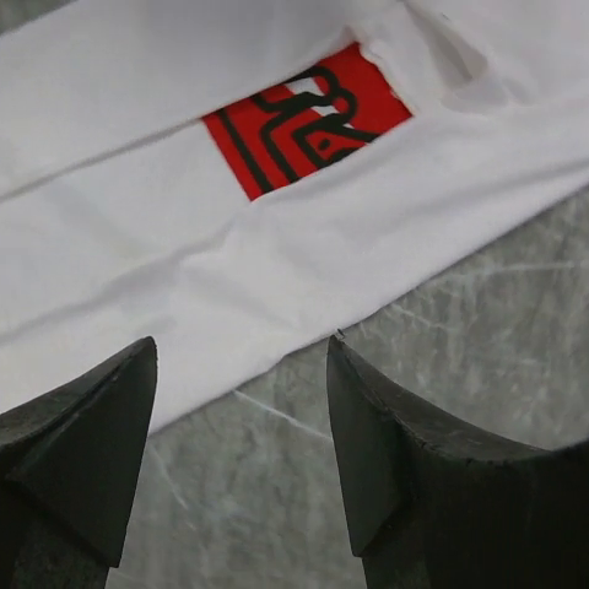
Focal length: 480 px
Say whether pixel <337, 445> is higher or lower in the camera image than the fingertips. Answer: lower
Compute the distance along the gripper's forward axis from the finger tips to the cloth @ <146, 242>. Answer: about 0.148 meters
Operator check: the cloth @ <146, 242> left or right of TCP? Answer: left
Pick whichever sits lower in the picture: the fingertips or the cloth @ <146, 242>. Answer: the fingertips
